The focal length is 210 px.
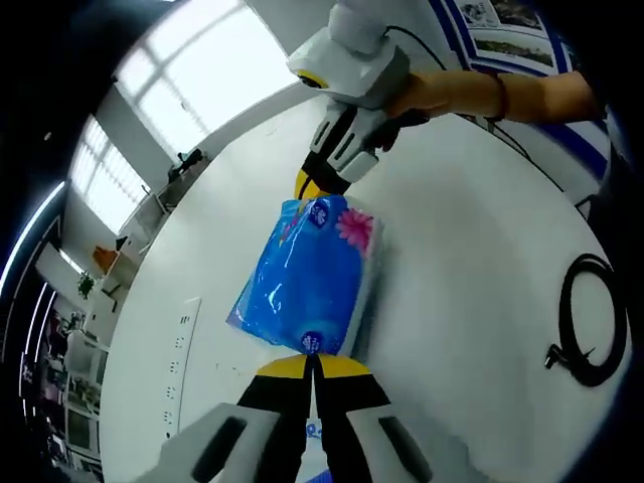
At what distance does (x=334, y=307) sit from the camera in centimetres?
12.5

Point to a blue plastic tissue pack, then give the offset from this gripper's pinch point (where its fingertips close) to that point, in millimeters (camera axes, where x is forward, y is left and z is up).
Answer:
[307, 272], offset (5, 4, 40)

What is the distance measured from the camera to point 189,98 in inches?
60.54

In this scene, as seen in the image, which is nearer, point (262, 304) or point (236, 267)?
point (262, 304)

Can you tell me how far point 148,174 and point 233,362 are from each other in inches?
125.60

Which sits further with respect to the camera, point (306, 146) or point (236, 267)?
point (306, 146)

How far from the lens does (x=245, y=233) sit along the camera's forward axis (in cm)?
34.8

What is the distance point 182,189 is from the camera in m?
1.915

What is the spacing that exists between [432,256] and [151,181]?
3323 mm

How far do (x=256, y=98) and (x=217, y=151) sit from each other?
2.503 feet

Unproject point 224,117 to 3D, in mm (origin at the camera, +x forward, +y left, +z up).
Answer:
(1804, 1026, 1515)

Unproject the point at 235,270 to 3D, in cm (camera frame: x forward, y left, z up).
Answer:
(29.7, 12.1, -2.2)

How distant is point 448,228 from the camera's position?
18.3cm

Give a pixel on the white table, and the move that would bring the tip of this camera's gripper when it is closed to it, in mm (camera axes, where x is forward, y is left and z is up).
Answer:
(473, 231), offset (42, -153, 73)

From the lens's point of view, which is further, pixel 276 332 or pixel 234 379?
pixel 234 379

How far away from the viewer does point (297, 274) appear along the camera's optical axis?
0.417 feet

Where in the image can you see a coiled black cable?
(589, 322)

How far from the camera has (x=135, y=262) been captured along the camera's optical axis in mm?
2078

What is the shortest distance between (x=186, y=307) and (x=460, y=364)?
1.237ft

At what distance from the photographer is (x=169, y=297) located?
35.7 centimetres

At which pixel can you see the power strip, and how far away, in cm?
[181, 347], 24.9 cm
